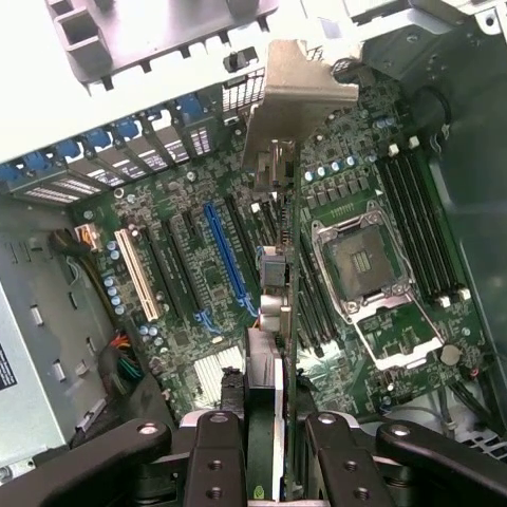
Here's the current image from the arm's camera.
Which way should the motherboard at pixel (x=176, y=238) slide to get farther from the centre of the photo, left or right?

left

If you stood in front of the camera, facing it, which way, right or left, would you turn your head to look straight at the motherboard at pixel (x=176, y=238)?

right

